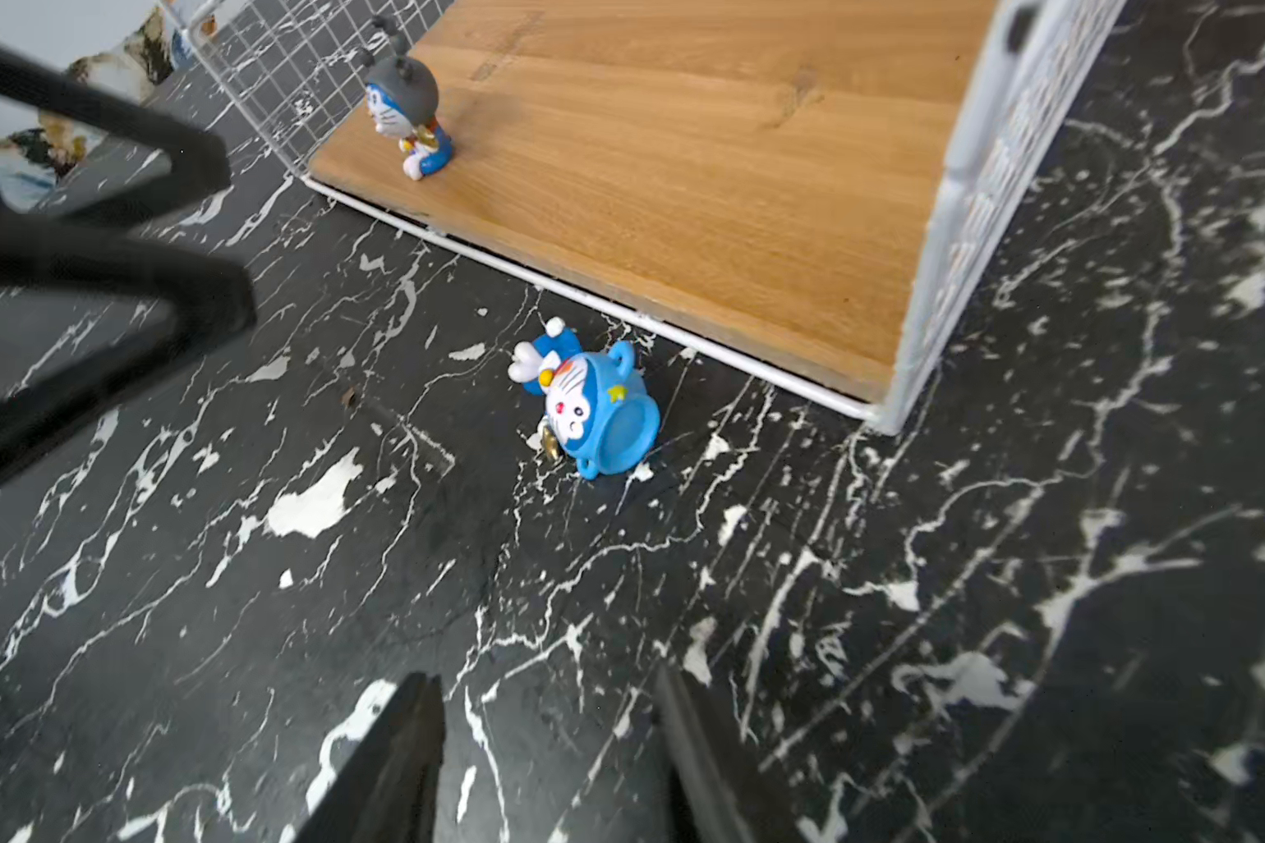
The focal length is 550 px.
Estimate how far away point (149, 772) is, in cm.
17.1
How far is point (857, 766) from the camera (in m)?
0.114
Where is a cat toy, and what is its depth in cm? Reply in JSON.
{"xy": [401, 84], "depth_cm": 21.2}
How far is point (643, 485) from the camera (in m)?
0.159
